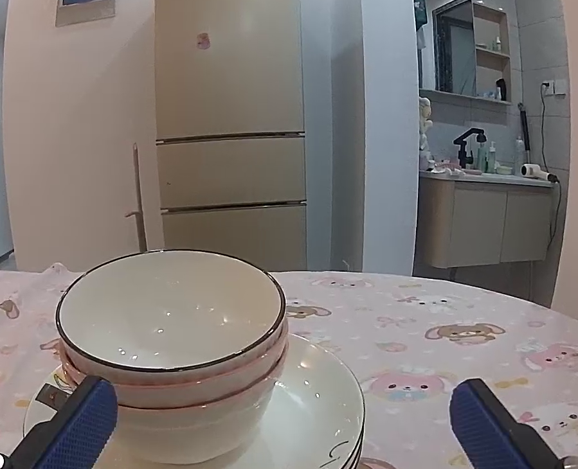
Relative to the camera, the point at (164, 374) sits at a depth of 0.14 m.
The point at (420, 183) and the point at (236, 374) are 1.64 m apart.
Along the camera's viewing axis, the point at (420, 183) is 1.66 m out.
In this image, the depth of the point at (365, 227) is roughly 1.57 m.
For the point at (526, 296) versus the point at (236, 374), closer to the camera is the point at (236, 374).
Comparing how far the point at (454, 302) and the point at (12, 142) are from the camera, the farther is the point at (12, 142).
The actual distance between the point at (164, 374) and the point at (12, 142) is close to 2.07 m.
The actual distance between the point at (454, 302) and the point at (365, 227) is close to 1.10 m.
